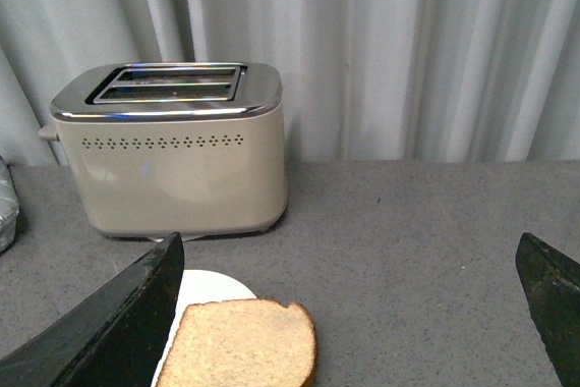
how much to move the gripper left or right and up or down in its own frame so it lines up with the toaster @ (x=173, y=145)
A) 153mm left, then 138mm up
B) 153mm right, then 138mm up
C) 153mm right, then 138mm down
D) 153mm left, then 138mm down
D
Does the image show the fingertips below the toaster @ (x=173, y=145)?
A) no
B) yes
B
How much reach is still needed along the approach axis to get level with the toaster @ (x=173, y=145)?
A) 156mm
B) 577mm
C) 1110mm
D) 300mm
D
